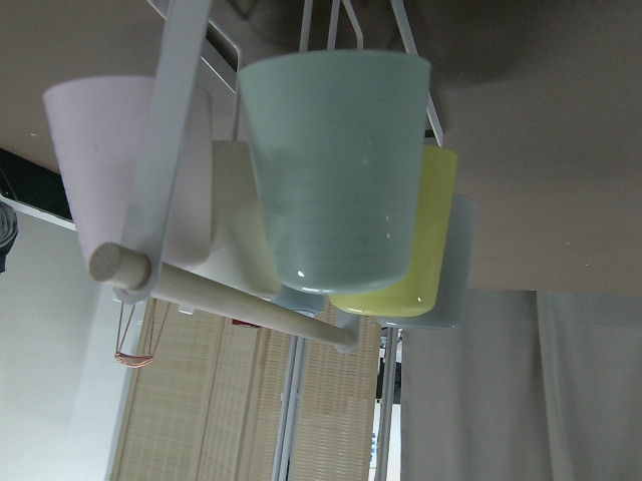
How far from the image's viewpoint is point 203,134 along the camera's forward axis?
0.210 metres

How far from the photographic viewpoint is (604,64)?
0.869ft

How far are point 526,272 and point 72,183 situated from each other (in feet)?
2.436

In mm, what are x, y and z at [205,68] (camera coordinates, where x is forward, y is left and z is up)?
(317, 79, 119)

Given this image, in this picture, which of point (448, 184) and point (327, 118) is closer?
point (327, 118)

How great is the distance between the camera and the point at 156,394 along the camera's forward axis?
126.2 cm

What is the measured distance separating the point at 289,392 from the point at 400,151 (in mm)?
994

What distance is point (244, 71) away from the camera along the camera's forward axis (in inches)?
7.27

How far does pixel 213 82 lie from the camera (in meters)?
0.334

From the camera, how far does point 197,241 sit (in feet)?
0.714

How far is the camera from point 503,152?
383mm

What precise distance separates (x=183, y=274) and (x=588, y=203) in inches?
17.05

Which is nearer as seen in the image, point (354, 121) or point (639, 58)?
point (354, 121)

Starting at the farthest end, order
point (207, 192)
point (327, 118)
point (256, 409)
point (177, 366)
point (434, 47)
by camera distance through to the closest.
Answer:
point (177, 366), point (256, 409), point (434, 47), point (207, 192), point (327, 118)

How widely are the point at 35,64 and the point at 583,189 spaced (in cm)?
46.9

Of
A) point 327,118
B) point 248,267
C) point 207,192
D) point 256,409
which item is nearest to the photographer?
point 327,118

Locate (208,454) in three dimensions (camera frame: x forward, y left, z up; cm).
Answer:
(113.9, 27.7, -51.7)

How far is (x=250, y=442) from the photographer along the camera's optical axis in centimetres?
112.4

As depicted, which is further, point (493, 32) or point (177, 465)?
point (177, 465)

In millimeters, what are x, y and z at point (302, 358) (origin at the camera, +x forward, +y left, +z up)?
(1110, 45, -274)

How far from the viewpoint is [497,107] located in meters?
0.321

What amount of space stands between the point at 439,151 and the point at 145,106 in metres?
0.142
